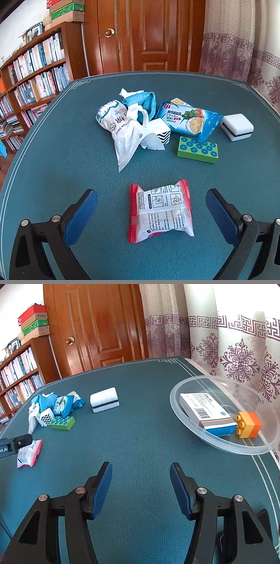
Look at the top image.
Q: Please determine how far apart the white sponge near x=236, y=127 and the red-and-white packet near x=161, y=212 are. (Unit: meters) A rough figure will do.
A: ~0.19 metres
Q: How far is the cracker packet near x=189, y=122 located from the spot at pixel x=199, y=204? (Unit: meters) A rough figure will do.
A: ~0.12 metres
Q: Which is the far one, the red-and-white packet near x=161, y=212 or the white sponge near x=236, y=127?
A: the white sponge
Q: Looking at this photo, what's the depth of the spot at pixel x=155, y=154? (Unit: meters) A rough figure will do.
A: ~0.19 metres
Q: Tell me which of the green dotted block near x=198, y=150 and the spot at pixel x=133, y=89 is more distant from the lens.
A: the spot at pixel x=133, y=89
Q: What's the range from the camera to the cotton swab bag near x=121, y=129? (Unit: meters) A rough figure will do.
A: ~0.17 metres
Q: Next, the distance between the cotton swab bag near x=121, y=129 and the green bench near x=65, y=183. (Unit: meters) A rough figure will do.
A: ~0.12 metres
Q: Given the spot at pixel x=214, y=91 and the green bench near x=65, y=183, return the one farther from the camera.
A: the spot at pixel x=214, y=91
